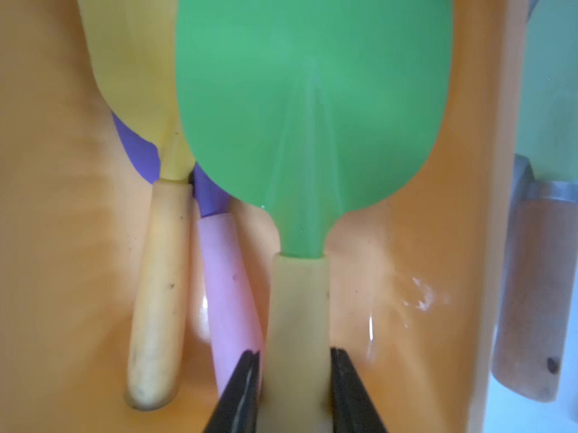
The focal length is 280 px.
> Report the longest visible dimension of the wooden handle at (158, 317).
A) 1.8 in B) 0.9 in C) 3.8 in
C)
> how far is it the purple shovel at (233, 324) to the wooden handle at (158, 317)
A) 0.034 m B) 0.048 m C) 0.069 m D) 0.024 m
A)
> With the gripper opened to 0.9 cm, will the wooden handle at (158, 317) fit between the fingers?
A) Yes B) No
B)
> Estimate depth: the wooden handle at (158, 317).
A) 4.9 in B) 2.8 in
A)
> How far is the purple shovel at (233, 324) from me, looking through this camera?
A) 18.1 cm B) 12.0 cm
B)
